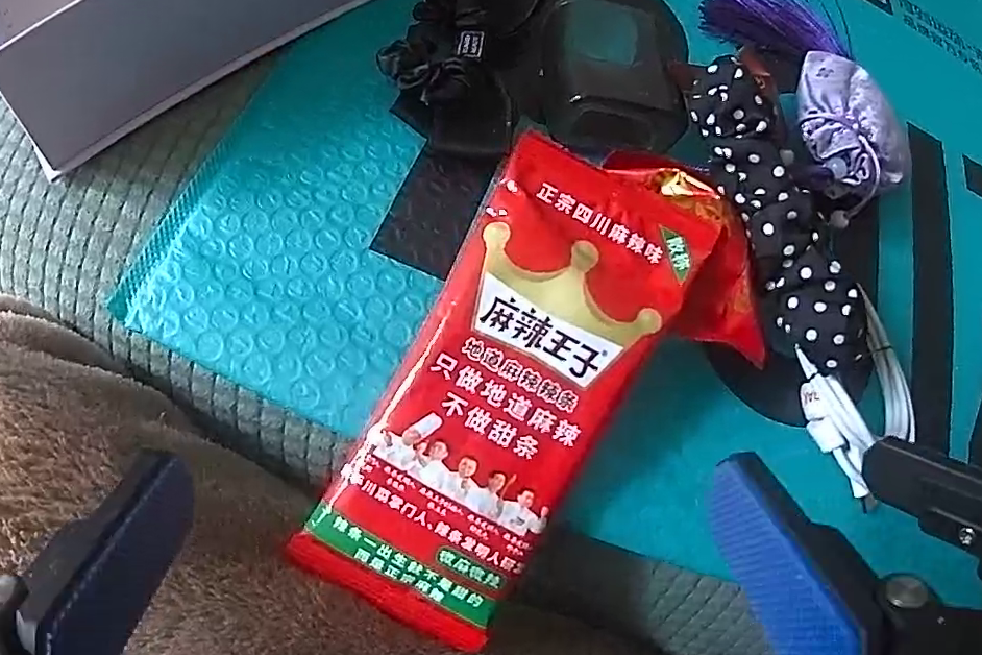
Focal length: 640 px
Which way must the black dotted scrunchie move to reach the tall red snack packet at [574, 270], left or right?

left

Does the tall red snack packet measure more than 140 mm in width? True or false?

False.

